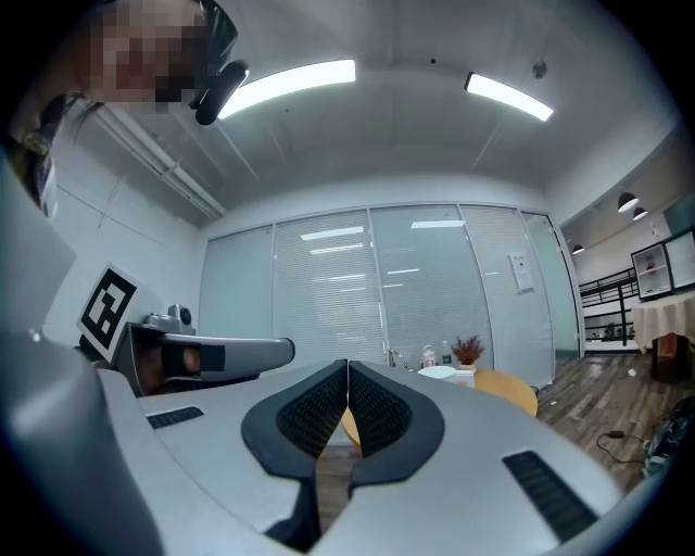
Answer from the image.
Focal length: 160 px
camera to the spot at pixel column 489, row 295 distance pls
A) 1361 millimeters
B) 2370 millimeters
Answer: A
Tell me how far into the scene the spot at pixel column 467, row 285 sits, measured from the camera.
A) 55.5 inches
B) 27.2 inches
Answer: A
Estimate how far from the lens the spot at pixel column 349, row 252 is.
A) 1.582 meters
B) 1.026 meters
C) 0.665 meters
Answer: A
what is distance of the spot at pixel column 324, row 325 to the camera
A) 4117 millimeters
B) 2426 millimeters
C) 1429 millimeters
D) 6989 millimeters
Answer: C
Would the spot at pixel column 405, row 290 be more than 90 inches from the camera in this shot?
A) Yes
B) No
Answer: B
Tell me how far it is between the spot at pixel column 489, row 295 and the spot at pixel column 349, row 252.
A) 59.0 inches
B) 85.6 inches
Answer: A
